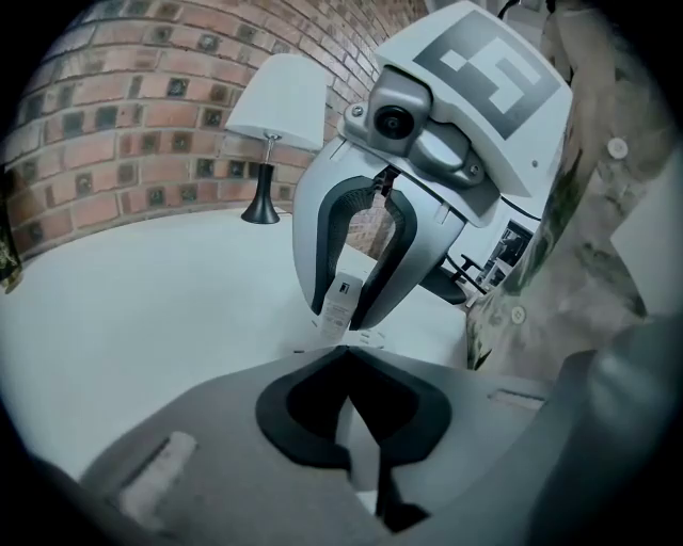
please estimate depth for the spot at pixel 299,134
(in cm) No need to be exact.
Answer:
about 23cm
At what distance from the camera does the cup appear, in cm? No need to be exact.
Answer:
I can't find the cup in this picture.
How far from the small white charger at 342,302 is the spot at pixel 350,185, in cm? No need to be exact.
Answer:
about 8cm
